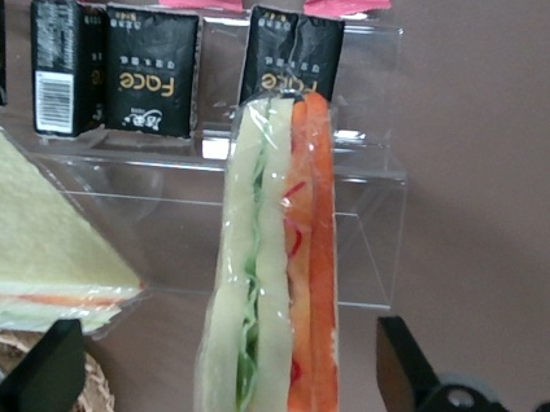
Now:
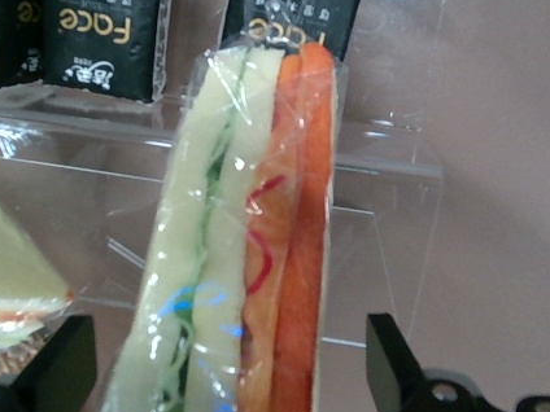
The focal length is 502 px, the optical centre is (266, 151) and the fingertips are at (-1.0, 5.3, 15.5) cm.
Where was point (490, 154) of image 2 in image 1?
[445, 160]
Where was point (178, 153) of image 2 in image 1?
[231, 173]
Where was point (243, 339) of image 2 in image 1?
[289, 285]
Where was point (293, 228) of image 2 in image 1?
[314, 215]
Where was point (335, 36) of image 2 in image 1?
[324, 83]
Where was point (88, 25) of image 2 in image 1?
[142, 84]
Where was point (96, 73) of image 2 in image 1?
[148, 118]
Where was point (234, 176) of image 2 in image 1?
[271, 184]
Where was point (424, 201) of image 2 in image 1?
[397, 200]
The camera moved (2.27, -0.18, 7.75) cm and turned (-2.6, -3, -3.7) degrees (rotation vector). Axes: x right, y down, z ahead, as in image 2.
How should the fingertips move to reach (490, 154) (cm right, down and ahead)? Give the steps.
Match in image 1: (445, 160)
Lens distortion: small
Without the rotation = (445, 160) rotated by (2.6, 3, 3.7) degrees = (475, 150)
Disparity in x = 475 − 490 = -15 px
Pixels from centre = 475 − 266 = 209 px
Depth = (focal length × move right − pixels from centre × move ahead) / disparity = (502 × 2.27 − 209 × 7.75) / (-15) = (1139.54 − 1619.75) / (-15) = -480.21 / (-15) = 32.0 cm
Right of the camera = (x − centre x) × depth / focal length = (490 − 266) × 32.0 / 502 = 14.3 cm
Down from the camera = (y − centre y) × depth / focal length = (154 − 151) × 32.0 / 502 = 0.2 cm
Offset = (right, down, depth) − fingertips = (14.3, 0.2, 32.0) − (-1.0, 5.3, 15.5) = (15.3, -5.1, 16.5) cm
Would closing now pinch that exact spot? no
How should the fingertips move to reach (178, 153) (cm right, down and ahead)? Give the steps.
Match in image 1: (231, 173)
Lens distortion: small
Without the rotation = (231, 173) rotated by (2.6, 3, 3.7) degrees = (257, 149)
Disparity in x = 257 − 178 = 79 px
Pixels from centre = 257 − 266 = -9 px
Depth = (focal length × move right − pixels from centre × move ahead) / disparity = (502 × 2.27 − (-9) × 7.75) / 79 = (1139.54 − (-69.75)) / 79 = 1209.29 / 79 = 15.3 cm
Right of the camera = (x − centre x) × depth / focal length = (178 − 266) × 15.3 / 502 = -2.7 cm
Down from the camera = (y − centre y) × depth / focal length = (153 − 151) × 15.3 / 502 = 0.1 cm
Offset = (right, down, depth) − fingertips = (-2.7, 0.1, 15.3) − (-1.0, 5.3, 15.5) = (-1.7, -5.2, -0.2) cm
Would closing now pinch that exact spot? no
